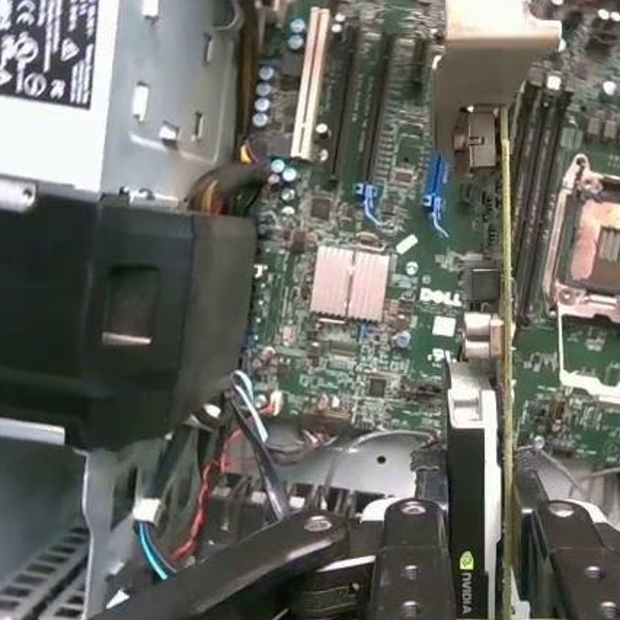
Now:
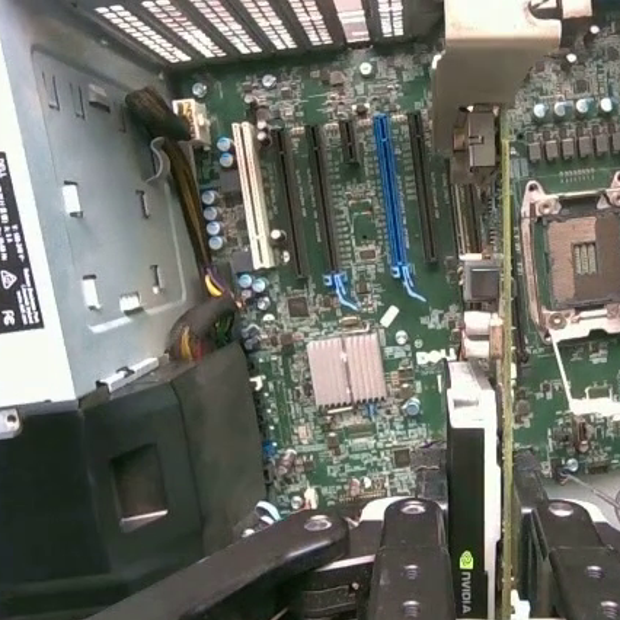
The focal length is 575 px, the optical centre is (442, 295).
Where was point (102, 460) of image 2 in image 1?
[105, 263]
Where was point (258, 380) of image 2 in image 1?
[259, 268]
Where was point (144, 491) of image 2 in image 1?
[134, 312]
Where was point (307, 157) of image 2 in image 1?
[374, 65]
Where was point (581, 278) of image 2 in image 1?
[600, 262]
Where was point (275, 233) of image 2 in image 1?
[321, 128]
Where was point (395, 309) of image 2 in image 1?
[414, 238]
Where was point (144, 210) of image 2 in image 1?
[206, 56]
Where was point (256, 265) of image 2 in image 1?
[293, 153]
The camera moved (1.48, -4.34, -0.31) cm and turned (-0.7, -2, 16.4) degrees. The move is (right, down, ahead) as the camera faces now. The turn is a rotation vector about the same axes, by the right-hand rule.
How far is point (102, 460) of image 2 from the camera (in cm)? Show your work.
Same point in image 1: (105, 263)
Lens distortion: small
Corrected for the turn = (105, 263) rotated by (0.7, 2, -16.4) degrees = (135, 349)
Parallax in y = 349 - 460 = -111 px
Pixels from centre = 349 - 295 = 54 px
Depth = (focal length * move down - pixels from centre * move ahead) / parallax = (575 * (-4.34) - 54 * (-0.31)) / (-111) = (-2495.5 - (-16.74)) / (-111) = -2478.76 / (-111) = 22.3 cm
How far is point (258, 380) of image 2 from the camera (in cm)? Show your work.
Same point in image 1: (259, 268)
Lens distortion: small
Corrected for the turn = (259, 268) rotated by (0.7, 2, -16.4) degrees = (279, 311)
Parallax in y = 311 - 380 = -69 px
Pixels from centre = 311 - 295 = 16 px
Depth = (focal length * move down - pixels from centre * move ahead) / parallax = (575 * (-4.34) - 16 * (-0.31)) / (-69) = (-2495.5 - (-4.96)) / (-69) = -2490.54 / (-69) = 36.1 cm
